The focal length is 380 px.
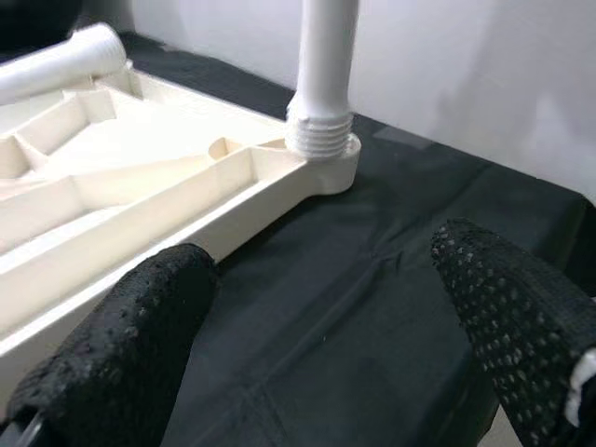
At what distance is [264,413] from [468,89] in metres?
0.339

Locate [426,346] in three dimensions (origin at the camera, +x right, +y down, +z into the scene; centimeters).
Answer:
(6.6, 6.2, 19.4)

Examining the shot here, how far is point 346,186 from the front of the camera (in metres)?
0.299

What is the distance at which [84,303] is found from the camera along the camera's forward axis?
173 mm

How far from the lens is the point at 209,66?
1.800 feet

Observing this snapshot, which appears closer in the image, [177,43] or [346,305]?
[346,305]

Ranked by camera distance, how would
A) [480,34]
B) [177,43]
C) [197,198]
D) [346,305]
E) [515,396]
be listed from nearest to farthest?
1. [515,396]
2. [346,305]
3. [197,198]
4. [480,34]
5. [177,43]

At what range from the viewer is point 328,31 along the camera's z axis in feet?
0.782

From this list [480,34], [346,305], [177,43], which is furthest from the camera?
[177,43]

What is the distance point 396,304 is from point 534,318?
0.504ft

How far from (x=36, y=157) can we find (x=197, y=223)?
6.72 inches

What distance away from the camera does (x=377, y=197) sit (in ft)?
0.976

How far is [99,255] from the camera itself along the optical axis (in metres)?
0.222

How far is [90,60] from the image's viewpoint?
0.389 metres

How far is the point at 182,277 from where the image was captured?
8.2 centimetres

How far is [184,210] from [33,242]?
0.100 metres

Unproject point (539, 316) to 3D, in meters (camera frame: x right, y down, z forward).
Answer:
(0.040, 0.015, 0.063)

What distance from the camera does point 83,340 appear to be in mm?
61

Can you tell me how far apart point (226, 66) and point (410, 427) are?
0.521 m

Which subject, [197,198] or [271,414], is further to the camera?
[197,198]

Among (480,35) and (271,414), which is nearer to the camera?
(271,414)

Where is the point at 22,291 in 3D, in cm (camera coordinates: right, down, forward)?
(-14.1, 3.4, 19.7)

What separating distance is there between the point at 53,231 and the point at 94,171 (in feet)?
0.161
